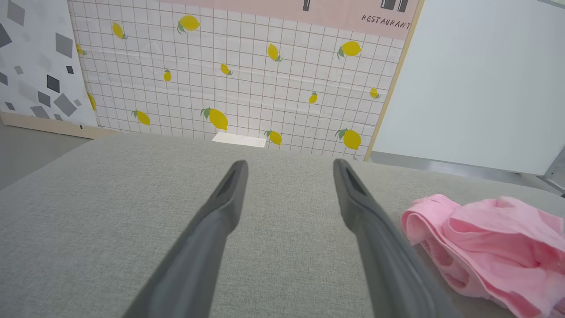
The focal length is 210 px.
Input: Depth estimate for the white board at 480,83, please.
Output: 0.923 m
